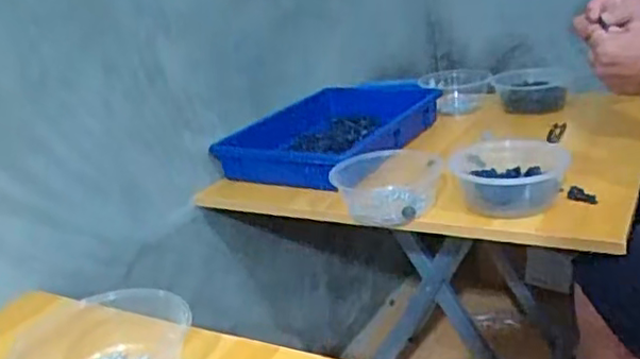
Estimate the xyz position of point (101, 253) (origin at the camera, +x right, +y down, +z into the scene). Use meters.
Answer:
(-0.253, 0.086, 0.781)

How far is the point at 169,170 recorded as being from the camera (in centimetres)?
85.9

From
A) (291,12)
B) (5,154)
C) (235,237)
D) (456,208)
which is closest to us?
(5,154)

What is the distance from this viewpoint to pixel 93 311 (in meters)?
0.62

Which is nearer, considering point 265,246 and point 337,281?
point 265,246

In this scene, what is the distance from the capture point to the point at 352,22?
1198mm

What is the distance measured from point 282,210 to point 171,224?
0.14m

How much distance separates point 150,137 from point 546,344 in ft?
2.40

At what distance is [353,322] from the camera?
125.7 centimetres

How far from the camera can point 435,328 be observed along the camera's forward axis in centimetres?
122.5

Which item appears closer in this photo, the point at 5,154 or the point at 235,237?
the point at 5,154

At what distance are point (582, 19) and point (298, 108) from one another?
15.94 inches

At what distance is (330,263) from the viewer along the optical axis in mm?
1222

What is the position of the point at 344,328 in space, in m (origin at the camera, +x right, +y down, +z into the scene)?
(0.047, 0.277, 1.243)

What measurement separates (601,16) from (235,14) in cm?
62.9

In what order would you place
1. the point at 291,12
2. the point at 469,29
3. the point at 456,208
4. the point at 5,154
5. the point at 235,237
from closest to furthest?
the point at 5,154 < the point at 456,208 < the point at 235,237 < the point at 291,12 < the point at 469,29

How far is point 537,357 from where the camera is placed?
43.96 inches

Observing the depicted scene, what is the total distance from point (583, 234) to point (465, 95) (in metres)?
0.40

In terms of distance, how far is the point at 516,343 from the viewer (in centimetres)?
111.8

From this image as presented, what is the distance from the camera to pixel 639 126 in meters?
0.91

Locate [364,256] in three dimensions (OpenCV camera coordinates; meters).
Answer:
(0.085, 0.149, 1.291)

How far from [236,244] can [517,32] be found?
2.561 ft

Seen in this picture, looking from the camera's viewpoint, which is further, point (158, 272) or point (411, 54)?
point (411, 54)
